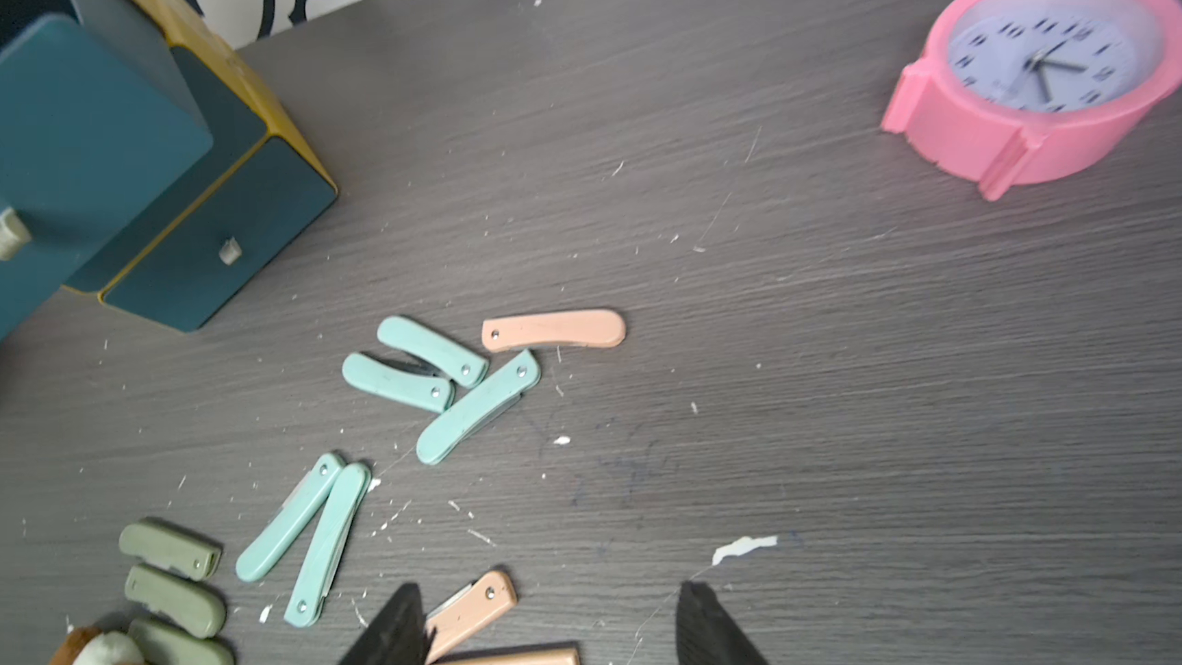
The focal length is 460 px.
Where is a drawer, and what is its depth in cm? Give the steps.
Location: (277, 194)
Endpoints: (144, 316), (307, 164)
Size in pixels = sqrt((307 - 144)^2 + (316 - 164)^2) = 223 px
Real size ≈ 17.7 cm
Depth = focal length * real size / size in pixels = 460 * 17.7 / 223 = 36.5 cm
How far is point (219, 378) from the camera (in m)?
0.391
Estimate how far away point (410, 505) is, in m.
0.301
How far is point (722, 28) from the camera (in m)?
0.339
